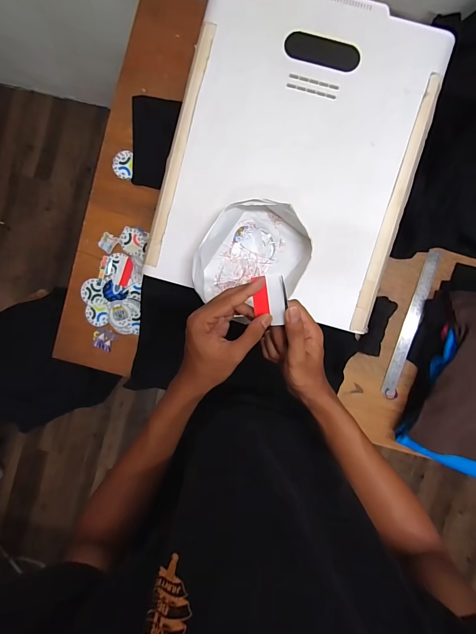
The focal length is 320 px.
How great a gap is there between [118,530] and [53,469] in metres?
1.510

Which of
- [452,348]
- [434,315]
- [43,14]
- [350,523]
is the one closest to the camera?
[350,523]

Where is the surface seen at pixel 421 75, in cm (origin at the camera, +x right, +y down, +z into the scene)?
(29.4, -38.8, 50.7)

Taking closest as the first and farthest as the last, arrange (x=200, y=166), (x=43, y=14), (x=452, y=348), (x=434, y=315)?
(x=200, y=166), (x=452, y=348), (x=434, y=315), (x=43, y=14)

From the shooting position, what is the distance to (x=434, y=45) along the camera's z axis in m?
0.505

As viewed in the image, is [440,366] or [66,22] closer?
[440,366]

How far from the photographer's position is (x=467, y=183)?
0.572m

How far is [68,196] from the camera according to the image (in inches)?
60.95

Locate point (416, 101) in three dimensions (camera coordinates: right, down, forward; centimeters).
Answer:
(28.6, -34.7, 50.7)

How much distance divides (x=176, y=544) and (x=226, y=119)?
2.031 ft

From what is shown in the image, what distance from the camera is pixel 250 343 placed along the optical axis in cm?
37.4

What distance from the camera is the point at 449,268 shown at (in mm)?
682

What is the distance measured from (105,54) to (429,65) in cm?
165.3

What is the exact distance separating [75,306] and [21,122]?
4.592ft

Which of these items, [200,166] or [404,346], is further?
[404,346]

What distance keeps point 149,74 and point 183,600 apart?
87.7 centimetres

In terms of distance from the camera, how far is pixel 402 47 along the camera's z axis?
50.4 centimetres

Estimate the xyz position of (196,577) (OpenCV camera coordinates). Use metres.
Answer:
(-0.048, 0.298, 0.362)

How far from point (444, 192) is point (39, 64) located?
184.2cm

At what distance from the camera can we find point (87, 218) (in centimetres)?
69.4

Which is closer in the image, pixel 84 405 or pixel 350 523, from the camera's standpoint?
pixel 350 523

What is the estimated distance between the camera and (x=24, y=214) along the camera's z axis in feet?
4.784

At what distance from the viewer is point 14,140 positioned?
5.024 feet
